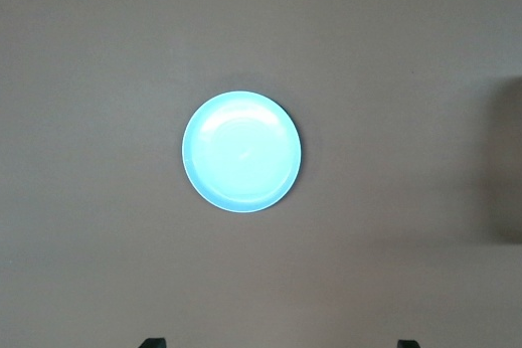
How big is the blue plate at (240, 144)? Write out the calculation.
Physical size ≈ 18.4 cm
Edge pixels: (241, 92), (241, 211)
Size in the image = 211 - 92 = 119 px
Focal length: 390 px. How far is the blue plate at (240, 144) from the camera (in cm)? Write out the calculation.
Distance = focal length * physical size / size in the image = 390 * 18.4 / 119 = 60.3 cm
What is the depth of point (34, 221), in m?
0.664
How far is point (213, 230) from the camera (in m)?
0.646
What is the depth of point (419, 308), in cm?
65.1
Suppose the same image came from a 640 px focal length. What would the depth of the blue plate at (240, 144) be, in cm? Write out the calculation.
Distance = focal length * physical size / size in the image = 640 * 18.4 / 119 = 99.0 cm
